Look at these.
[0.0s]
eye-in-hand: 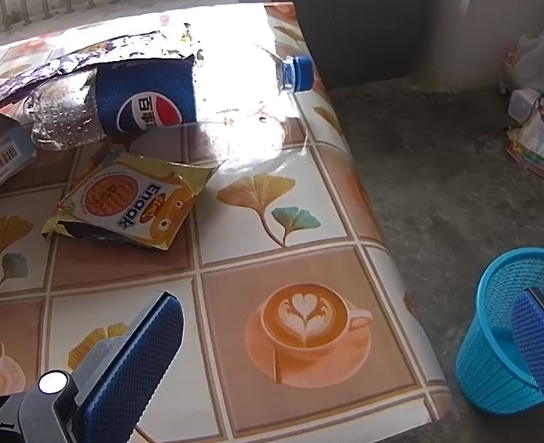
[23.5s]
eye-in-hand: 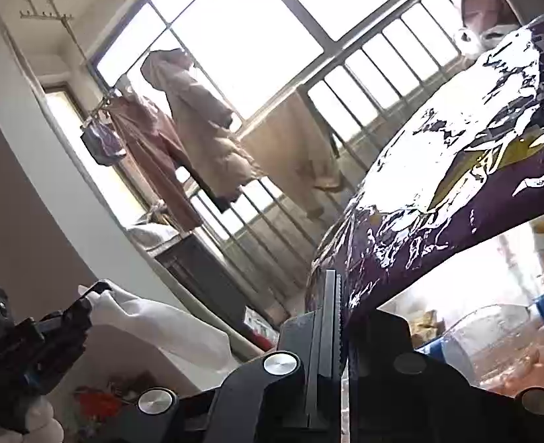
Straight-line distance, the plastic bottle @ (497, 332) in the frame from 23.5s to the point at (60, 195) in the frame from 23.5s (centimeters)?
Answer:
~156.6 cm
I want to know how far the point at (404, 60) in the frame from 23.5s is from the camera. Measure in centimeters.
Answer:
~207.8 cm
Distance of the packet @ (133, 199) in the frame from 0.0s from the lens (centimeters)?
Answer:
~24.6 cm
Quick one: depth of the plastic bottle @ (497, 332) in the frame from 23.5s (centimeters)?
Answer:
~32.7 cm
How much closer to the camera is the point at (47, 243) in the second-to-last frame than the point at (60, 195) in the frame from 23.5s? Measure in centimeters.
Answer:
125.0 cm
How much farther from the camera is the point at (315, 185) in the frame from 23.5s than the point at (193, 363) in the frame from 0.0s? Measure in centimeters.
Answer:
224.8 cm
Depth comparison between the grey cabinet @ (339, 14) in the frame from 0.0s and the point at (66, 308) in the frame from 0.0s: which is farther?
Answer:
the grey cabinet @ (339, 14) in the frame from 0.0s
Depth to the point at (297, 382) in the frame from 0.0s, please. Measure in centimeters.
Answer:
~17.7 cm
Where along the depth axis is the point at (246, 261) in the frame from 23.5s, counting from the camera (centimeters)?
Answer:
~285.3 cm
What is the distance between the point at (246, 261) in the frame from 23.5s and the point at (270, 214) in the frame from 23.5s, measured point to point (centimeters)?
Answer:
~40.8 cm
